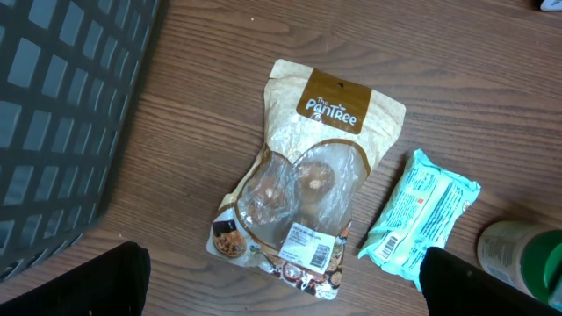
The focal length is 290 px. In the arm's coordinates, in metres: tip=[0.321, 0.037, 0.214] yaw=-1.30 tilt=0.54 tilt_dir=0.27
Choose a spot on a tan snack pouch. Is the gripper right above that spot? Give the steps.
Tan snack pouch: at (279, 229)
Spot straight below the gripper: (281, 208)
Offset right in the image ~ -0.001 m
Offset up in the image ~ -0.020 m
Image right, in the arm's axes = (cos(yaw), sin(yaw)) = (cos(-1.30), sin(-1.30)) = (0.267, -0.964)
Image up, in the arm's axes = (-sin(yaw), cos(yaw)) = (0.964, 0.267)
Move = offset right * image right + offset up * image up = -0.001 * (0.267, -0.964) + (-0.020) * (0.964, 0.267) = (-0.020, -0.004) m
Goal = tip + move = (0.321, 0.037) + (-0.020, -0.004) = (0.301, 0.033) m
Length of the move = sqrt((-0.020)**2 + (-0.004)**2) = 0.02040 m
Lined up (within 0.02 m)? 0.02040 >= 0.02, so no
